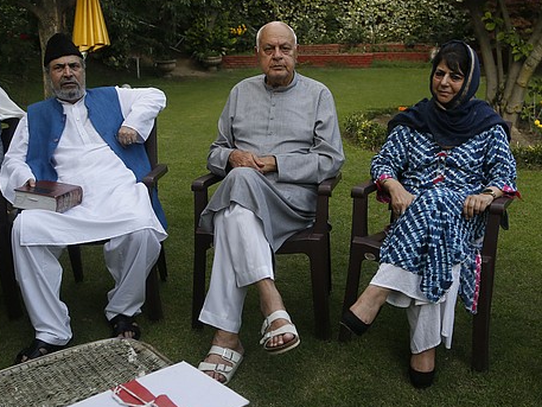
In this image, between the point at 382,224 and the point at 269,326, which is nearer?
the point at 269,326

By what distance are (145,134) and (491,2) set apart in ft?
23.2

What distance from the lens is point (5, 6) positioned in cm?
1043

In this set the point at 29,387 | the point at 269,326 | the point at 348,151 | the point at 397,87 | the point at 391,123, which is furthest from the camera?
the point at 397,87

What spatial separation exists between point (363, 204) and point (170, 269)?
1.56m

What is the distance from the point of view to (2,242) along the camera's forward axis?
3586 mm

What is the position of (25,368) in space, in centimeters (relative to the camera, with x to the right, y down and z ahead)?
(-77, 52, 228)

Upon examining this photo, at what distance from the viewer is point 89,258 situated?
15.0 ft

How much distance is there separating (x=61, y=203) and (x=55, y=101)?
669 millimetres

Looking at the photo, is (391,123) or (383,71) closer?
(391,123)

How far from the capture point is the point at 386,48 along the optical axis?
549 inches

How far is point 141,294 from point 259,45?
4.48ft

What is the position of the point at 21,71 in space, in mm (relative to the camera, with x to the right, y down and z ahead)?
(-3893, -2060, 11295)

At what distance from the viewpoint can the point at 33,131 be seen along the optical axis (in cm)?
369

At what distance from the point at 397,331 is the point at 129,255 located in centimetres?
135

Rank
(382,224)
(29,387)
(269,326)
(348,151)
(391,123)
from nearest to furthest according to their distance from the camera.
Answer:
(29,387) < (269,326) < (391,123) < (382,224) < (348,151)

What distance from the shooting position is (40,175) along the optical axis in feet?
12.1

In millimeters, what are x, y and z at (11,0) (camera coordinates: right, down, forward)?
(-3135, -2450, 8708)

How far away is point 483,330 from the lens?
3.05 meters

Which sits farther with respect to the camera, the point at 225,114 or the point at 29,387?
the point at 225,114

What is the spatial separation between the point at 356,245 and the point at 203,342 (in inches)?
34.8

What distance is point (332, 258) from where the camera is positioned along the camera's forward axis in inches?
175

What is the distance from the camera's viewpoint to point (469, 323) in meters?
3.57
